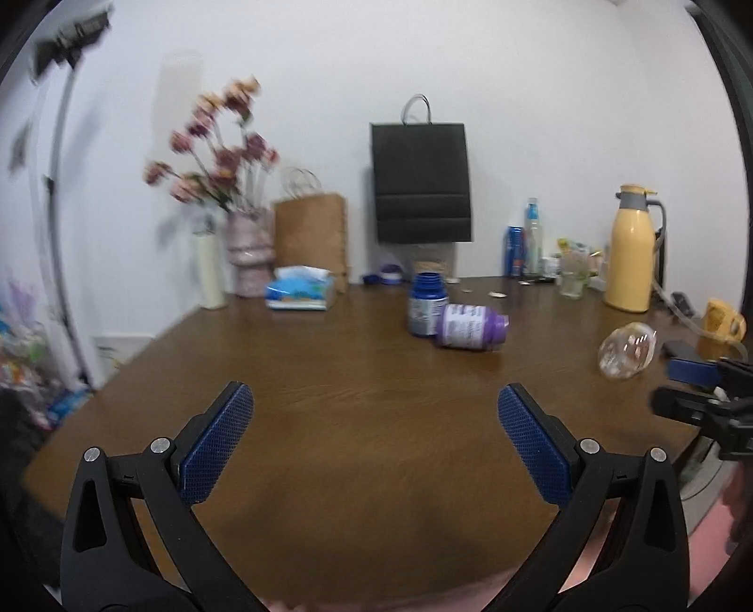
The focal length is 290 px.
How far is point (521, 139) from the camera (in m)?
0.765
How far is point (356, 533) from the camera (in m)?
0.154
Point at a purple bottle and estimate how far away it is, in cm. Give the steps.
Pixel: (474, 328)
Edges: (470, 349), (474, 305)
Apparent span = sqrt((474 - 470)^2 + (349 - 305)^2) = 44 px
Actual span ≈ 6.3 cm
Distance = focal length * actual span / apparent span = 290 * 6.3 / 44 = 41.5 cm
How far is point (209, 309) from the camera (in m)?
0.636
